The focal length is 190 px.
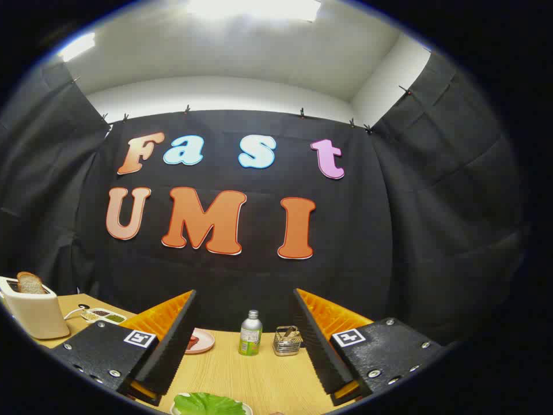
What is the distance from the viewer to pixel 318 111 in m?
1.551

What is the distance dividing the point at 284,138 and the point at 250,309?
1.037 metres

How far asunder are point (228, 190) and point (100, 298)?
103.6cm

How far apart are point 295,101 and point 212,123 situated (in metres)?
0.983

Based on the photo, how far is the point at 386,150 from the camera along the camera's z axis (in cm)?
101.5

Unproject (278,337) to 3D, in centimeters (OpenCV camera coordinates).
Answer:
(2.5, 44.1, 43.8)

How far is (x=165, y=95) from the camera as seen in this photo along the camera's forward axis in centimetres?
127.8

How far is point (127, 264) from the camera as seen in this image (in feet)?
2.211

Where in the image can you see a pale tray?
(247, 409)

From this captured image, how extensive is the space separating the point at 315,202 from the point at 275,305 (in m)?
0.577

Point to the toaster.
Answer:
(35, 313)

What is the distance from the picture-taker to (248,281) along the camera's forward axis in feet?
2.405

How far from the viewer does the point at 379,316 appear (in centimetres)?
71.2

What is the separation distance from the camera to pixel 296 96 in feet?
5.379

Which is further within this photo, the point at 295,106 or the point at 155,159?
the point at 295,106

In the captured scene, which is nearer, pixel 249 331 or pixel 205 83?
pixel 249 331

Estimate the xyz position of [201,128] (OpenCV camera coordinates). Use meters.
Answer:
(-0.447, -0.580, 1.025)

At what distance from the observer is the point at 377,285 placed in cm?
77.3
